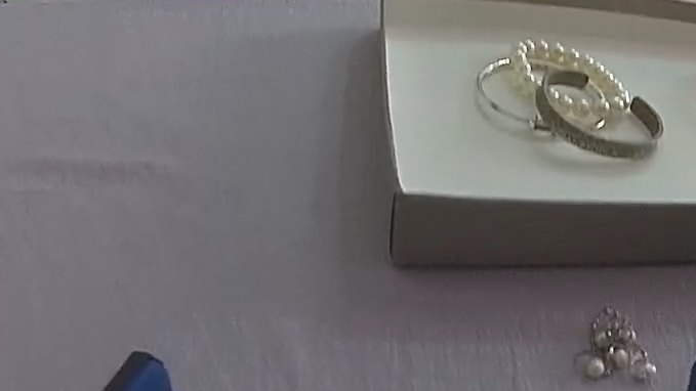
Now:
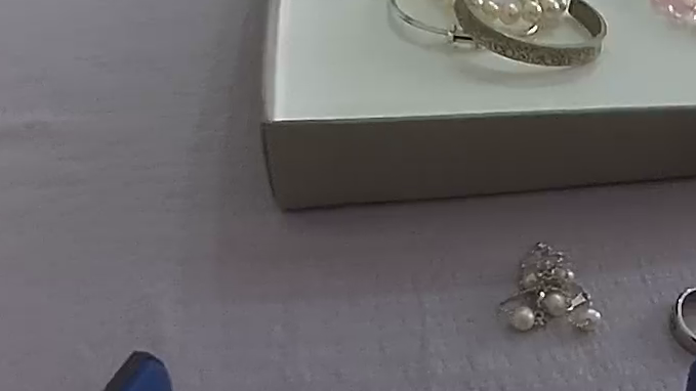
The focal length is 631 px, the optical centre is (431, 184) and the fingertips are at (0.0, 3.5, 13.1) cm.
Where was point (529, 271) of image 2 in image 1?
[600, 330]
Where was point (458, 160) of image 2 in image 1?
[549, 237]
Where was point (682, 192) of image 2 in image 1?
out of view
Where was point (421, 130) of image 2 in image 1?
[526, 211]
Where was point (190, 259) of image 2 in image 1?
[317, 302]
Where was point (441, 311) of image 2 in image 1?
[529, 359]
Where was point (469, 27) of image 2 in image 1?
[548, 118]
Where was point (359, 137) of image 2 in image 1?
[475, 213]
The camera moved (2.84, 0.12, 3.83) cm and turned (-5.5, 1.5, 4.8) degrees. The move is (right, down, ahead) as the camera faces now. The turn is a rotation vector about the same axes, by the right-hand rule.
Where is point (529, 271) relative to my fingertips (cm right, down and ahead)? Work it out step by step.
Same point in image 1: (600, 330)
Lens distortion: too large to triangulate
Depth ≈ 17.9 cm
Right of the camera = (x - centre x) × depth / focal length = (529 - 431) × 17.9 / 631 = 2.8 cm
Down from the camera = (y - centre y) × depth / focal length = (271 - 184) × 17.9 / 631 = 2.5 cm
Offset = (right, down, depth) - fingertips = (2.8, 2.5, 17.9) - (0.0, 3.5, 13.1) = (2.8, -1.0, 4.8) cm
Would closing now pinch that exact spot? no
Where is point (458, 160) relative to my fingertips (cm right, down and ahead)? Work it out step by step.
Same point in image 1: (549, 237)
Lens distortion: small
With the camera's turn undone = (549, 237) rotated by (5.5, -1.5, -4.8) degrees = (533, 167)
Disparity in x = 533 - 458 = 75 px
Pixels from centre = 533 - 431 = 102 px
Depth = (focal length × move right - pixels from centre × move ahead) / disparity = (631 × 2.84 - 102 × 3.83) / 75 = (1792.04 - 390.66) / 75 = 1401.38 / 75 = 18.7 cm
Right of the camera = (x - centre x) × depth / focal length = (458 - 431) × 18.7 / 631 = 0.8 cm
Down from the camera = (y - centre y) × depth / focal length = (160 - 184) × 18.7 / 631 = -0.7 cm
Offset = (right, down, depth) - fingertips = (0.8, -0.7, 18.7) - (0.0, 3.5, 13.1) = (0.8, -4.2, 5.6) cm
Would closing now pinch that exact spot? no
